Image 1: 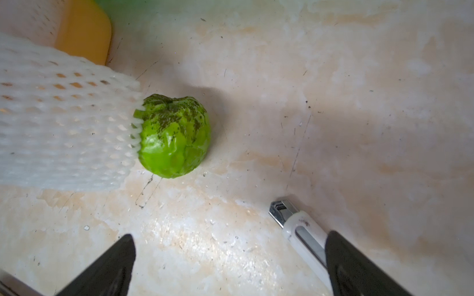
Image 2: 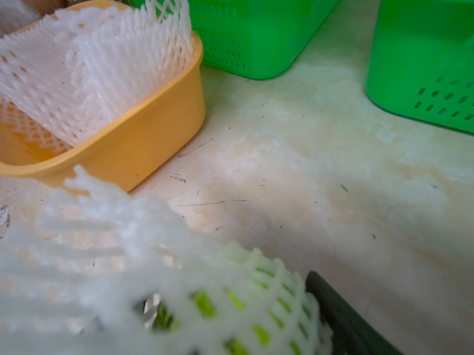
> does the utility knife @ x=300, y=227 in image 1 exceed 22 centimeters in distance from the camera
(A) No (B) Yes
(A) No
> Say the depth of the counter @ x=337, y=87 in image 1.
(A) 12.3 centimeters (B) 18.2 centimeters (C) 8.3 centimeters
(B) 18.2 centimeters
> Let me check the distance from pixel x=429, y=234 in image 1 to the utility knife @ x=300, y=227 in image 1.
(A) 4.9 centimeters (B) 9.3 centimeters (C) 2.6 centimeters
(B) 9.3 centimeters
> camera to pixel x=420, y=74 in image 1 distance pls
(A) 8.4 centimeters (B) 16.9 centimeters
(B) 16.9 centimeters
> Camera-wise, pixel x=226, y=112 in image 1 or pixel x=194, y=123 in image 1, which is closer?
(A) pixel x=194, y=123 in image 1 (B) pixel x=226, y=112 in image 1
(A) pixel x=194, y=123 in image 1
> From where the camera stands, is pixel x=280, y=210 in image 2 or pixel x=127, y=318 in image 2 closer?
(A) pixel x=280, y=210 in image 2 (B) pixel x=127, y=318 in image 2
(B) pixel x=127, y=318 in image 2
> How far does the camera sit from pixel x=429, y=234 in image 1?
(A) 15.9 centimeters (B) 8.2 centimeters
(A) 15.9 centimeters
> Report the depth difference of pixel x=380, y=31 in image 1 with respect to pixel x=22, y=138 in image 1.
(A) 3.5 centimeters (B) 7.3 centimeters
(B) 7.3 centimeters
